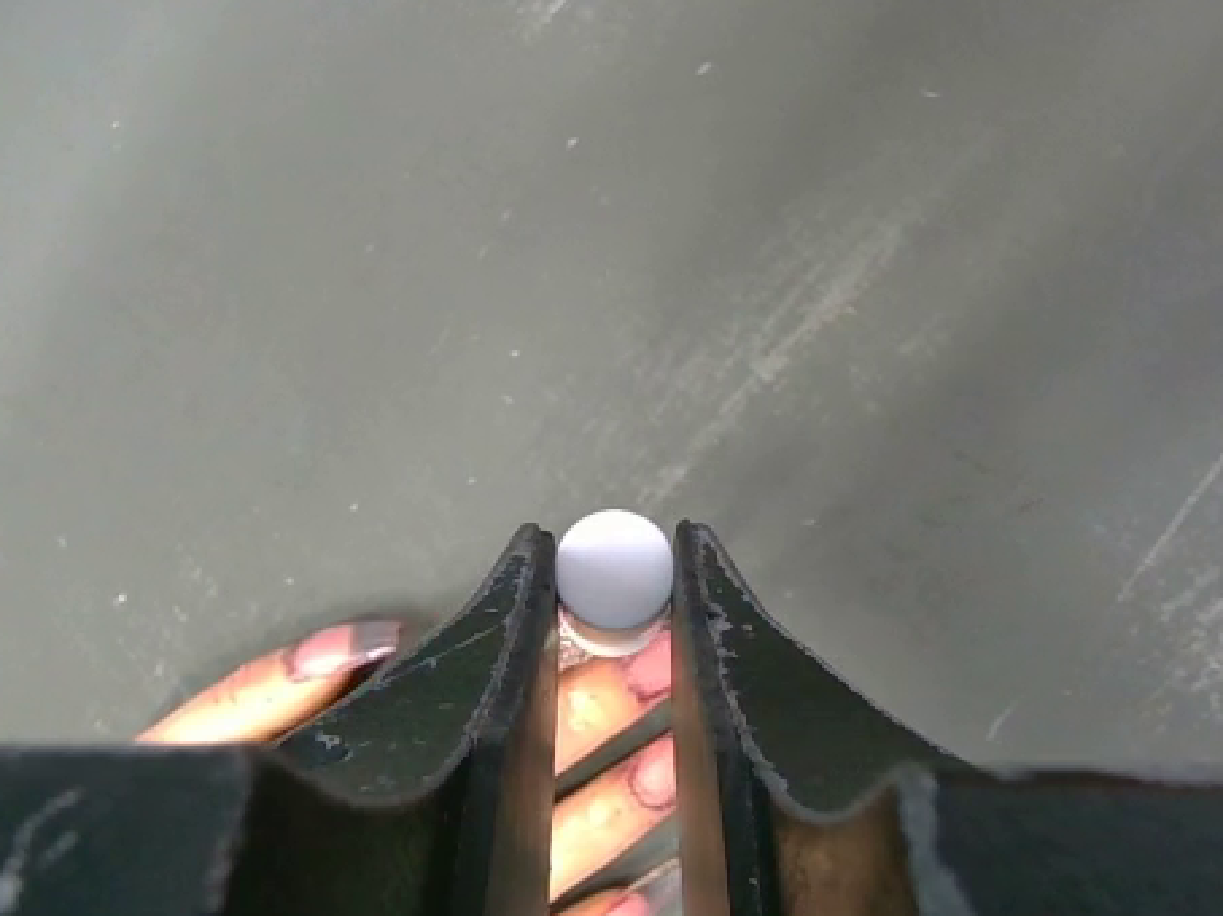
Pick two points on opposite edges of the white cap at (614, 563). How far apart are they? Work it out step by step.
True span ≈ 2.0 cm
Edge pixels: (614, 510), (614, 656)
Apparent span = 656 − 510 = 146 px
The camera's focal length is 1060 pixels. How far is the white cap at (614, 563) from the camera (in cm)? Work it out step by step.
Distance = focal length × true span / apparent span = 1060 × 2.0 / 146 = 14.5 cm
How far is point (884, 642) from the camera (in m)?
0.183
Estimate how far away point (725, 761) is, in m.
0.074
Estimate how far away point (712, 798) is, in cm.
7.7
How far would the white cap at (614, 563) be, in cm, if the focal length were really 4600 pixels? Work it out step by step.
Distance = focal length × true span / apparent span = 4600 × 2.0 / 146 = 63.0 cm
